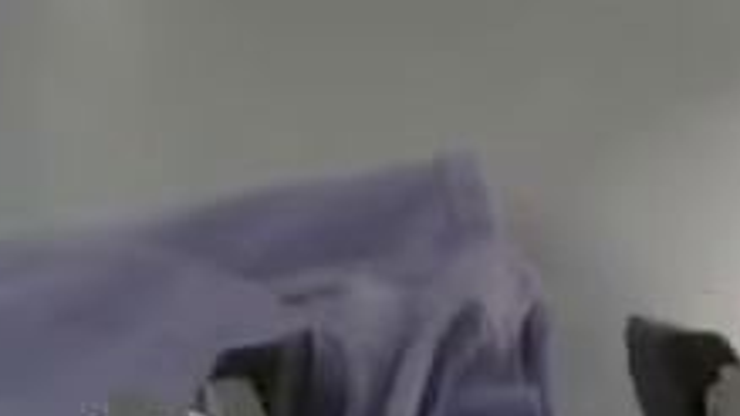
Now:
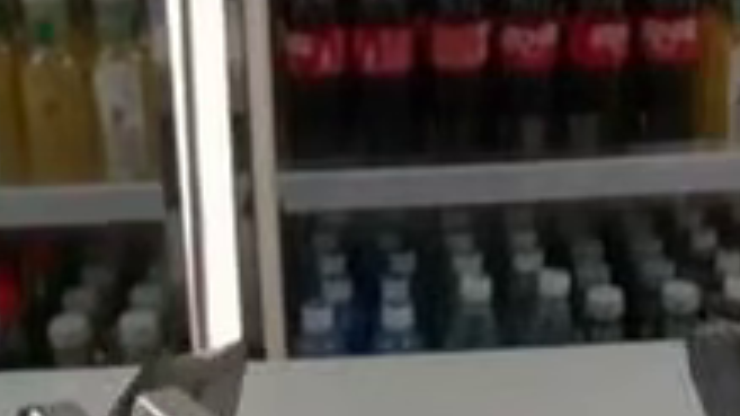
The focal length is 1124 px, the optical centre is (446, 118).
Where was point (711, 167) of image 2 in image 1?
out of view
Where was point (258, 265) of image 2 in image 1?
out of view
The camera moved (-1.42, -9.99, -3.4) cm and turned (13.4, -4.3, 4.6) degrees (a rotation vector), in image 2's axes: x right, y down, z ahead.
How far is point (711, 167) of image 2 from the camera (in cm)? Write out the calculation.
In image 1: out of view, so can't triangulate
Depth by eye ≈ 112.1 cm
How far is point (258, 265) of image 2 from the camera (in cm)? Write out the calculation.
In image 1: out of view, so can't triangulate
Depth by eye ≈ 106.3 cm
